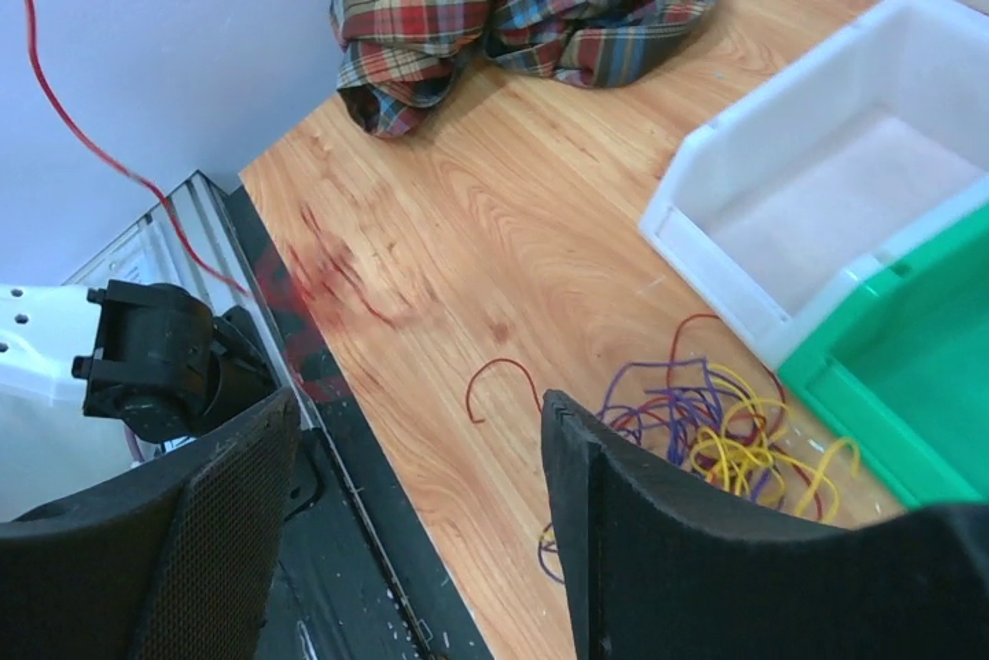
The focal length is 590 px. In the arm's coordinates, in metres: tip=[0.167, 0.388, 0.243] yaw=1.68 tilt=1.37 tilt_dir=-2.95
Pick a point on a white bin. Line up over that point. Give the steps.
White bin: pixel (877, 140)
Going straight down, the gripper lands at: (588, 534)
Gap right in the image ≈ 0.205 m
Gap up in the image ≈ 0.219 m
Image right, in the arm's axes = (cos(yaw), sin(yaw)) = (cos(1.68), sin(1.68)) = (-0.109, 0.994)
Image up, in the arm's axes = (-sin(yaw), cos(yaw)) = (-0.994, -0.109)
Move = gap right × image right + gap up × image up = 0.205 × (-0.109, 0.994) + 0.219 × (-0.994, -0.109) = (-0.240, 0.180) m
Target = tip + move = (0.167, 0.388) + (-0.240, 0.180) = (-0.073, 0.568) m
Length of the move = √((-0.240)² + 0.180²) = 0.300 m
Lined up before the move (within 0.02 m)? 0.300 ≥ 0.02, so no
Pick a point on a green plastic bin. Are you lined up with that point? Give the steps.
Green plastic bin: pixel (910, 371)
Going straight down, the gripper lands at: (588, 534)
Gap right in the image ≈ 0.177 m
Gap up in the image ≈ 0.070 m
Image right, in the arm's axes = (cos(yaw), sin(yaw)) = (cos(1.68), sin(1.68)) = (-0.109, 0.994)
Image up, in the arm's axes = (-sin(yaw), cos(yaw)) = (-0.994, -0.109)
Move = gap right × image right + gap up × image up = 0.177 × (-0.109, 0.994) + 0.070 × (-0.994, -0.109) = (-0.089, 0.168) m
Target = tip + move = (0.167, 0.388) + (-0.089, 0.168) = (0.078, 0.556) m
Length of the move = √((-0.089)² + 0.168²) = 0.190 m
Lined up (within 0.02 m)? 0.190 ≥ 0.02, so no
